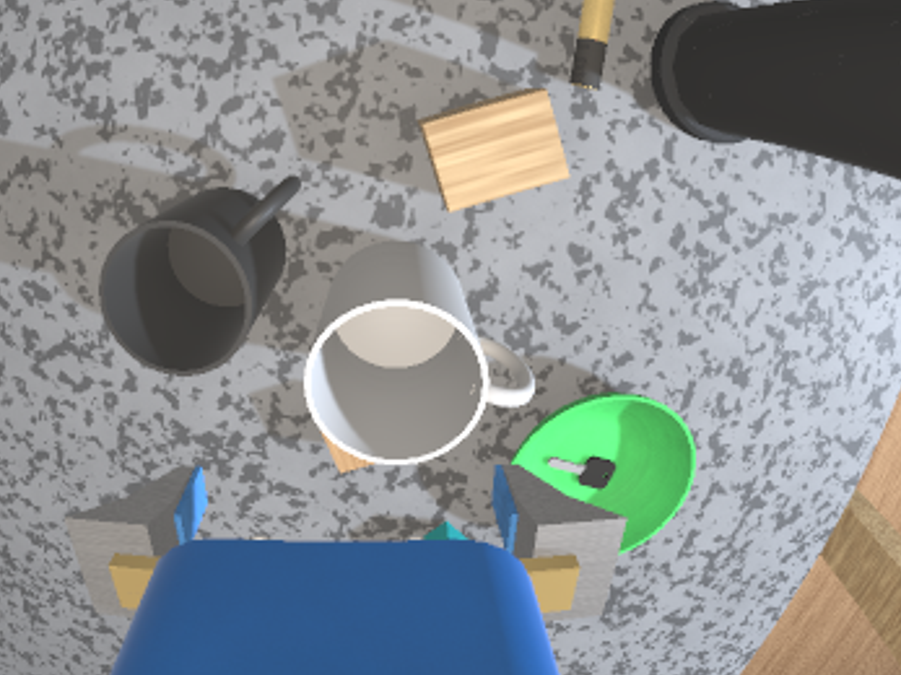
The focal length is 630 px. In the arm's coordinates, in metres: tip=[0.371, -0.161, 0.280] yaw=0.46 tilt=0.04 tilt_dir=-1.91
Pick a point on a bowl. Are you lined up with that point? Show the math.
Bowl: at (634, 453)
Spot straight below the gripper: (370, 278)
Offset right in the image ≈ 0.192 m
Offset up in the image ≈ -0.133 m
Image right, in the arm's axes = (cos(yaw), sin(yaw)) = (cos(0.46), sin(0.46)) = (0.896, 0.444)
Image up, in the arm's axes = (-sin(yaw), cos(yaw)) = (-0.444, 0.896)
Move = offset right × image right + offset up × image up = 0.192 × (0.896, 0.444) + (-0.133) × (-0.444, 0.896) = (0.231, -0.034) m
New position = tip + move = (0.371, -0.161) + (0.231, -0.034) = (0.602, -0.195) m
Length of the move = √(0.231² + (-0.034)²) = 0.233 m
Lined up (within 0.02 m)? 0.233 ≥ 0.02, so no
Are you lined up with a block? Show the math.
Block: at (494, 149)
Spot straight below the gripper: (370, 278)
Offset right in the image ≈ 0.065 m
Offset up in the image ≈ 0.084 m
Image right, in the arm's axes = (cos(yaw), sin(yaw)) = (cos(0.46), sin(0.46)) = (0.896, 0.444)
Image up, in the arm's axes = (-sin(yaw), cos(yaw)) = (-0.444, 0.896)
Move = offset right × image right + offset up × image up = 0.065 × (0.896, 0.444) + 0.084 × (-0.444, 0.896) = (0.021, 0.104) m
New position = tip + move = (0.371, -0.161) + (0.021, 0.104) = (0.392, -0.057) m
Length of the move = √(0.021² + 0.104²) = 0.106 m
Lined up (within 0.02 m)? 0.106 ≥ 0.02, so no
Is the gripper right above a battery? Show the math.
Battery: at (593, 35)
Spot straight below the gripper: (370, 278)
Offset right in the image ≈ 0.130 m
Offset up in the image ≈ 0.150 m
Image right, in the arm's axes = (cos(yaw), sin(yaw)) = (cos(0.46), sin(0.46)) = (0.896, 0.444)
Image up, in the arm's axes = (-sin(yaw), cos(yaw)) = (-0.444, 0.896)
Move = offset right × image right + offset up × image up = 0.130 × (0.896, 0.444) + 0.150 × (-0.444, 0.896) = (0.050, 0.192) m
New position = tip + move = (0.371, -0.161) + (0.050, 0.192) = (0.421, 0.031) m
Length of the move = √(0.050² + 0.192²) = 0.198 m
Lined up (within 0.02 m)? 0.198 ≥ 0.02, so no
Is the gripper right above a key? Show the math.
Key: at (588, 471)
Spot straight below the gripper: (370, 278)
Offset right in the image ≈ 0.155 m
Offset up in the image ≈ -0.145 m
Image right, in the arm's axes = (cos(yaw), sin(yaw)) = (cos(0.46), sin(0.46)) = (0.896, 0.444)
Image up, in the arm's axes = (-sin(yaw), cos(yaw)) = (-0.444, 0.896)
Move = offset right × image right + offset up × image up = 0.155 × (0.896, 0.444) + (-0.145) × (-0.444, 0.896) = (0.203, -0.061) m
New position = tip + move = (0.371, -0.161) + (0.203, -0.061) = (0.574, -0.222) m
Length of the move = √(0.203² + (-0.061)²) = 0.212 m
Lined up (within 0.02 m)? 0.212 ≥ 0.02, so no
